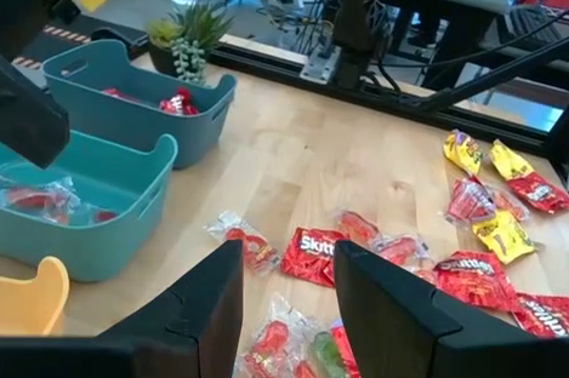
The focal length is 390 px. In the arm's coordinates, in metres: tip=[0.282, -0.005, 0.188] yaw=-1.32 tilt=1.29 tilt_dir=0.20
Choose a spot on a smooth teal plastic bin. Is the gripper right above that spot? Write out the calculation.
Smooth teal plastic bin: pixel (119, 175)
Spot straight below the gripper: below the image
Offset right in the image ≈ -0.126 m
Offset up in the image ≈ 0.254 m
Image right, in the arm's axes = (cos(yaw), sin(yaw)) = (cos(-1.32), sin(-1.32)) = (0.248, -0.969)
Image up, in the arm's axes = (-sin(yaw), cos(yaw)) = (0.969, 0.248)
Move = offset right × image right + offset up × image up = -0.126 × (0.248, -0.969) + 0.254 × (0.969, 0.248) = (0.215, 0.185) m
New position = tip + move = (0.282, -0.005) + (0.215, 0.185) = (0.497, 0.180) m
Distance to move = √(0.215² + 0.185²) = 0.284 m
Lined up (within 0.02 m)? 0.284 ≥ 0.02, so no
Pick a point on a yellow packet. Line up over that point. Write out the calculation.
Yellow packet: pixel (500, 233)
Spot straight below the gripper: below the image
Offset right in the image ≈ 0.293 m
Offset up in the image ≈ 0.249 m
Image right, in the arm's axes = (cos(yaw), sin(yaw)) = (cos(-1.32), sin(-1.32)) = (0.248, -0.969)
Image up, in the arm's axes = (-sin(yaw), cos(yaw)) = (0.969, 0.248)
Move = offset right × image right + offset up × image up = 0.293 × (0.248, -0.969) + 0.249 × (0.969, 0.248) = (0.314, -0.222) m
New position = tip + move = (0.282, -0.005) + (0.314, -0.222) = (0.596, -0.227) m
Distance to move = √(0.314² + (-0.222)²) = 0.385 m
Already lined up (within 0.02 m)? 0.385 ≥ 0.02, so no
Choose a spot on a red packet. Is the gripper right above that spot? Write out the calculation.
Red packet: pixel (551, 319)
Spot straight below the gripper: below the image
Offset right in the image ≈ 0.292 m
Offset up in the image ≈ 0.142 m
Image right, in the arm's axes = (cos(yaw), sin(yaw)) = (cos(-1.32), sin(-1.32)) = (0.248, -0.969)
Image up, in the arm's axes = (-sin(yaw), cos(yaw)) = (0.969, 0.248)
Move = offset right × image right + offset up × image up = 0.292 × (0.248, -0.969) + 0.142 × (0.969, 0.248) = (0.210, -0.248) m
New position = tip + move = (0.282, -0.005) + (0.210, -0.248) = (0.492, -0.253) m
Distance to move = √(0.210² + (-0.248)²) = 0.325 m
Lined up (within 0.02 m)? 0.325 ≥ 0.02, so no
